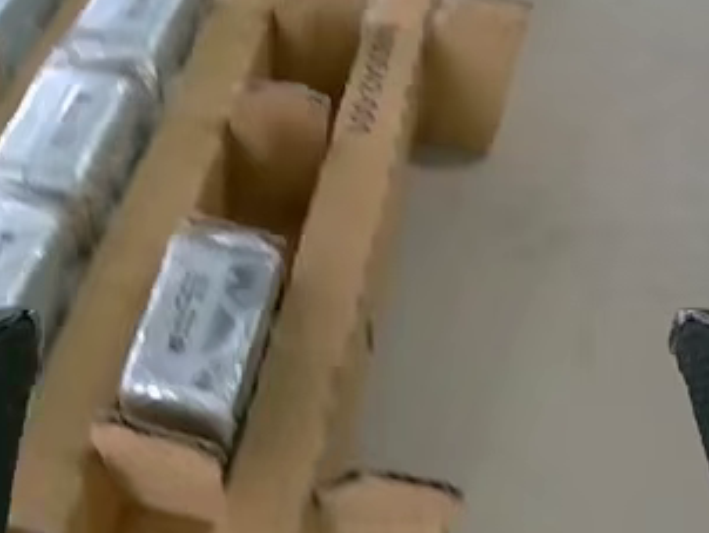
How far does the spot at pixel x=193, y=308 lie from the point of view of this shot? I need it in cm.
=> about 17.9 cm
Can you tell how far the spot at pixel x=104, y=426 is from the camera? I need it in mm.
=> about 167 mm
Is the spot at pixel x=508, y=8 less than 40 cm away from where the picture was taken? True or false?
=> true
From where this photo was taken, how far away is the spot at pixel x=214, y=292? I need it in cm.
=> about 18.2 cm
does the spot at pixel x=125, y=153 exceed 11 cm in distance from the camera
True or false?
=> true
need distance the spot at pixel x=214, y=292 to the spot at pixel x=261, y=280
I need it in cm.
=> about 1.0 cm
